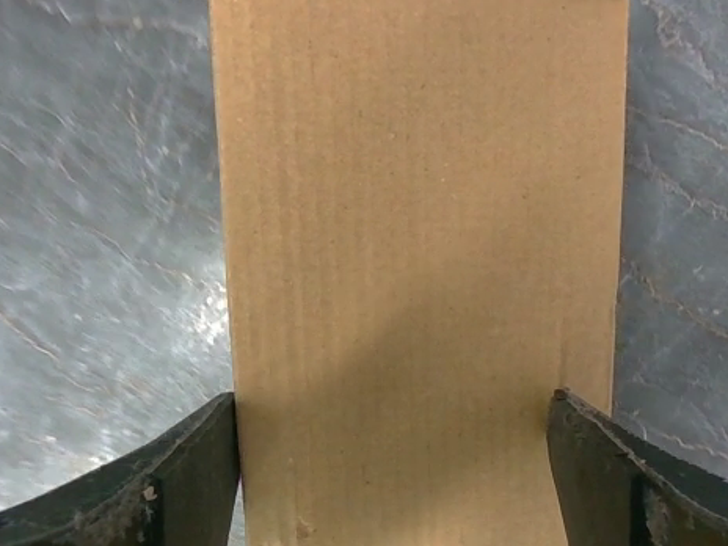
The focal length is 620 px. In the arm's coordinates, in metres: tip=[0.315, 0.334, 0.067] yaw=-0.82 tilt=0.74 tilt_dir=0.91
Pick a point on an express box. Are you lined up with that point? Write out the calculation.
Express box: at (416, 317)
Spot straight below the gripper: (395, 408)
Error right in the picture ~ 0.006 m
Error up in the picture ~ 0.024 m
Picture right, in the arm's axes = (cos(yaw), sin(yaw)) = (cos(-0.82), sin(-0.82)) = (0.682, -0.731)
Picture up, in the arm's axes = (-sin(yaw), cos(yaw)) = (0.731, 0.682)
Move = error right * picture right + error up * picture up = 0.006 * (0.682, -0.731) + 0.024 * (0.731, 0.682) = (0.022, 0.012) m
New position = tip + move = (0.315, 0.334) + (0.022, 0.012) = (0.337, 0.346) m
Length of the move = sqrt(0.022**2 + 0.012**2) = 0.025 m
Lined up (within 0.02 m)? 0.025 >= 0.02, so no
